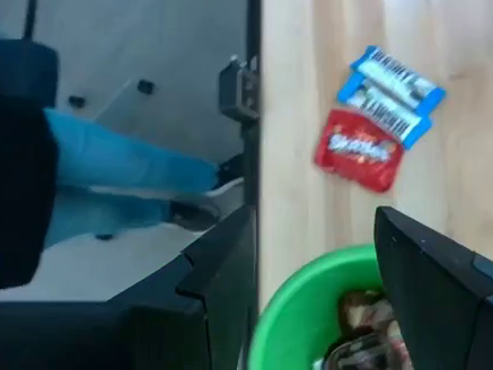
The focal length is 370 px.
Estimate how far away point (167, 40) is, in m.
1.569
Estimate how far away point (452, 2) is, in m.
0.361
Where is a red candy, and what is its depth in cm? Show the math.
Pixel: (358, 153)
Endpoints: (322, 134), (399, 166)
Size in the image = √((399 − 322)² + (166 − 134)²) = 83 px
True size ≈ 8.3 cm
Depth = focal length × true size / size in the image = 370 × 8.3 / 83 = 37.0 cm
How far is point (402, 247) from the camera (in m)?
0.087
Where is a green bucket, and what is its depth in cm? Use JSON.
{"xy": [298, 328], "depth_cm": 27.0}
